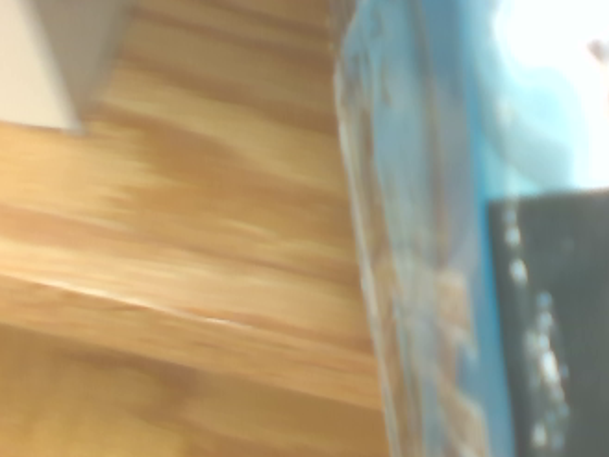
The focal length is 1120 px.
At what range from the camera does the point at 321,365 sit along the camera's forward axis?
232 millimetres

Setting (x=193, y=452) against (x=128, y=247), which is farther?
(x=193, y=452)

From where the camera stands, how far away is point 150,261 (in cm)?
23.5

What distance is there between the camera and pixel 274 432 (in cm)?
59.8

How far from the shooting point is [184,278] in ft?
0.766

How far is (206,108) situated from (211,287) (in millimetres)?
53

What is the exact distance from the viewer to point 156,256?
236mm

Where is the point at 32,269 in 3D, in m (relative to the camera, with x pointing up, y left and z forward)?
(-0.008, 0.056, 0.229)

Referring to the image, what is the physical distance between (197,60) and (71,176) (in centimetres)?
4.9

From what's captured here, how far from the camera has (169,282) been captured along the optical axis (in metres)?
0.232

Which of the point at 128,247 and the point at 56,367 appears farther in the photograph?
the point at 56,367

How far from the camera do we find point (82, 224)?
23.8 cm

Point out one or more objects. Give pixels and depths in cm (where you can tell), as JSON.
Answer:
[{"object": "book", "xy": [600, 86]}, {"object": "shelf", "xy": [102, 234], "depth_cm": 23.8}]

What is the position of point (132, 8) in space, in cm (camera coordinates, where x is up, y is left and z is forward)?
(5.6, 4.4, 28.5)

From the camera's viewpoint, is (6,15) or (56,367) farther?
(56,367)

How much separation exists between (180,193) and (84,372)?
1.232 ft

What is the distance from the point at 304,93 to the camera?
274 mm

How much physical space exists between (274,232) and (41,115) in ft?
0.192
